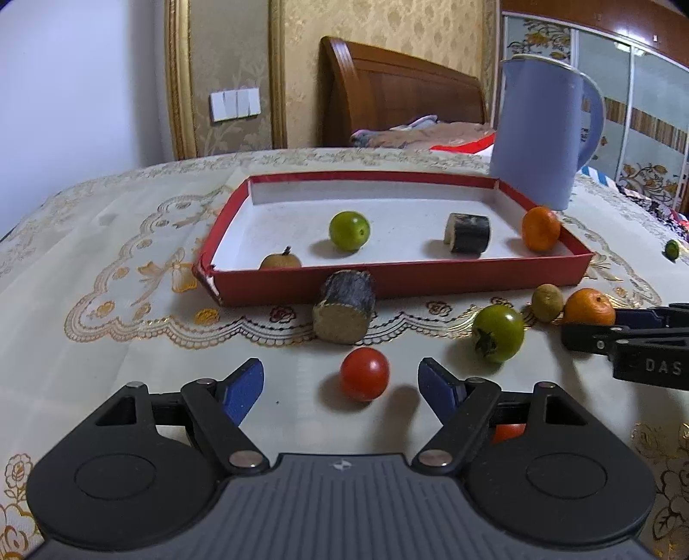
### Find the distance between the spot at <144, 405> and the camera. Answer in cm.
around 7.5 centimetres

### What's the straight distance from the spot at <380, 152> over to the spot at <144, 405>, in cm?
around 62.6 centimetres

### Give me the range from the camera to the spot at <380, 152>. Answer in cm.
around 60.6 centimetres

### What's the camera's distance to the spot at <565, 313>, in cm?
around 18.7 centimetres

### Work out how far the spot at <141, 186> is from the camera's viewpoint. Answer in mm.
around 460 millimetres

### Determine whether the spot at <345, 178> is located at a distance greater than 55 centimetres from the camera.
no

